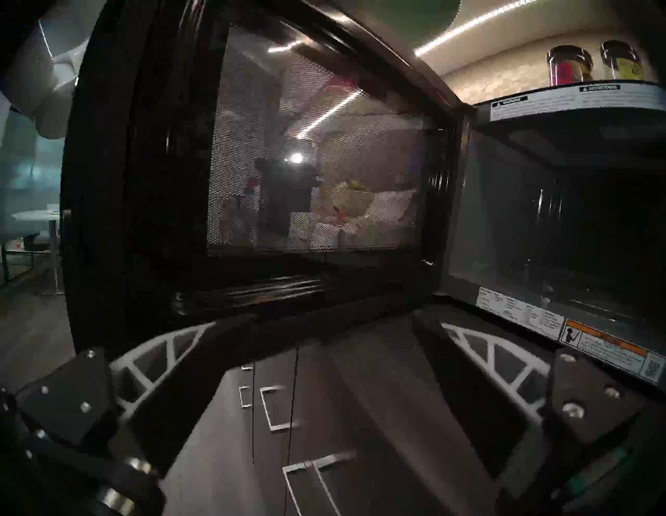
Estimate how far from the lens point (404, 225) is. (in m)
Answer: The depth is 0.344 m.
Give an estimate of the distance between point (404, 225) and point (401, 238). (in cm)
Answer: That's roughly 1.8 cm.
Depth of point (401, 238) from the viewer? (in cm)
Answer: The depth is 34.4 cm.
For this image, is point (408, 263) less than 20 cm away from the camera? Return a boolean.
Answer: False
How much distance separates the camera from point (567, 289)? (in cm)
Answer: Roughly 30.7 cm from the viewpoint.
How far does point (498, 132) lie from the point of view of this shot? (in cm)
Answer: That's 34.0 cm.
